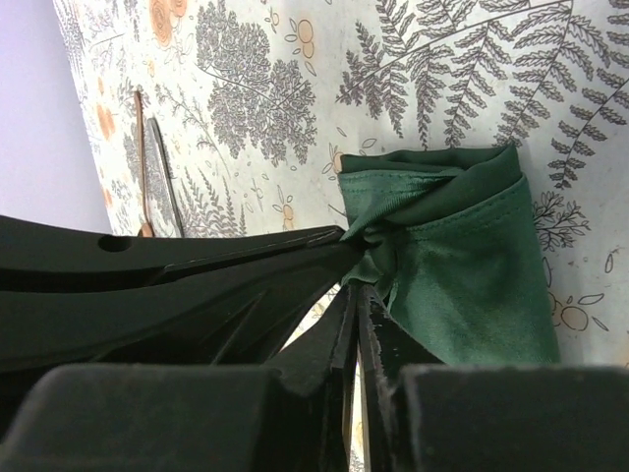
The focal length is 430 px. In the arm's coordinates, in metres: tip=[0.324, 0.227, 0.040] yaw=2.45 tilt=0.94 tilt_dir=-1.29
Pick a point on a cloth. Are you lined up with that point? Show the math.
Cloth: at (437, 204)
Spot straight below the gripper: (401, 273)
Offset right in the image ≈ 0.019 m
Offset up in the image ≈ 0.032 m
Image right, in the arm's axes = (cos(yaw), sin(yaw)) = (cos(2.45), sin(2.45)) = (-0.770, 0.638)
Image up, in the arm's axes = (-sin(yaw), cos(yaw)) = (-0.638, -0.770)
Move = offset right × image right + offset up × image up = 0.019 × (-0.770, 0.638) + 0.032 × (-0.638, -0.770) = (-0.035, -0.013) m
Goal = tip + move = (0.324, 0.227) + (-0.035, -0.013) = (0.289, 0.214) m
Distance to move = √((-0.035)² + (-0.013)²) = 0.037 m
Lined up (within 0.02 m)? 0.037 ≥ 0.02, so no
